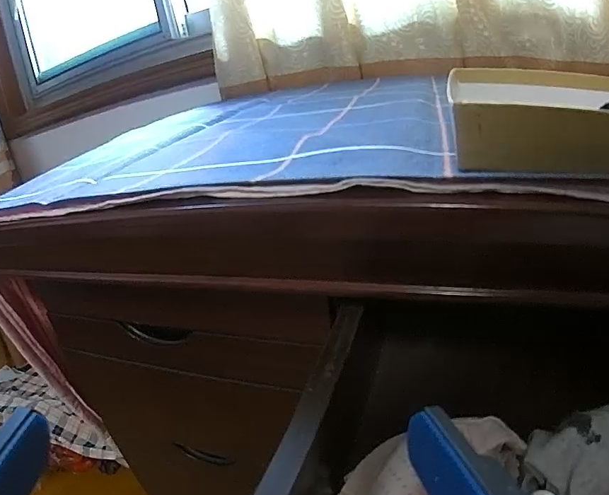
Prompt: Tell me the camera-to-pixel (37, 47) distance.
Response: roughly 40.2 inches

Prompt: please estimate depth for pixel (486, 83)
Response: roughly 15.1 inches

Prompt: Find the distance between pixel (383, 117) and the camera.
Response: roughly 13.0 inches

